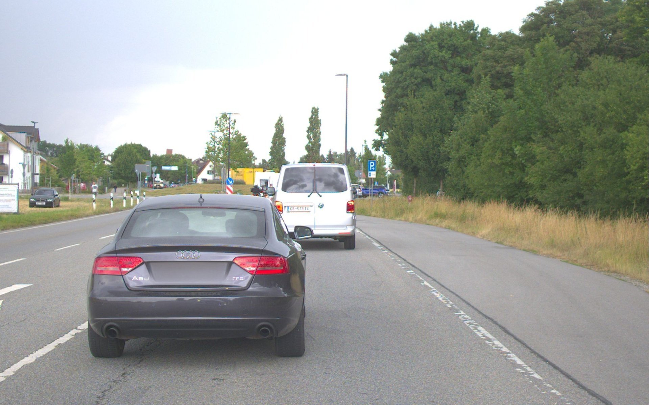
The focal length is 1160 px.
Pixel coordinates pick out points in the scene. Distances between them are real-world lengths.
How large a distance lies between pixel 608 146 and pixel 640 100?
73.5 inches

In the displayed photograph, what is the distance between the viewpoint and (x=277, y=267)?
904 centimetres

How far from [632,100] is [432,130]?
31224 millimetres

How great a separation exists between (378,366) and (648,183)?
2821 cm

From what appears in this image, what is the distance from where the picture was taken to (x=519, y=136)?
49.2m

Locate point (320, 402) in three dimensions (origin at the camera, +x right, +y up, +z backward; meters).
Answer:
(-0.01, -1.41, -8.06)

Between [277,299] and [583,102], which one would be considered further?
[583,102]

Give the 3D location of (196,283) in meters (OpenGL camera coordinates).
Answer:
(-0.97, -0.65, -8.92)

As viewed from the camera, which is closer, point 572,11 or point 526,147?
point 526,147

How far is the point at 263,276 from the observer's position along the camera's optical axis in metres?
9.03

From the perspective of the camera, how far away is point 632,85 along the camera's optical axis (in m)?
38.2

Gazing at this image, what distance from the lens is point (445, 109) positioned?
226 ft

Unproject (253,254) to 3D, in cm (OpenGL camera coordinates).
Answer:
(-53, -43, -894)

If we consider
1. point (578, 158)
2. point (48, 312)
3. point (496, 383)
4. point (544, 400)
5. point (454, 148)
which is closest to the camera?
point (544, 400)

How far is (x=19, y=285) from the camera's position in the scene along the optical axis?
1747 cm

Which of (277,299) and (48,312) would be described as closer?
(277,299)

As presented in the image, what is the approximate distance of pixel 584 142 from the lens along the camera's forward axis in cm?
4360

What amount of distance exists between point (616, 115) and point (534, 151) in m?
8.65

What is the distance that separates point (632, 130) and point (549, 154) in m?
5.93

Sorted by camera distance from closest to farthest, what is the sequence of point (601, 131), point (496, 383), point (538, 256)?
point (496, 383) < point (538, 256) < point (601, 131)

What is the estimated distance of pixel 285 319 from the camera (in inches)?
350

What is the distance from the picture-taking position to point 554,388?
8.64m

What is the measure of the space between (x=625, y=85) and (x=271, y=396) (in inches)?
1274
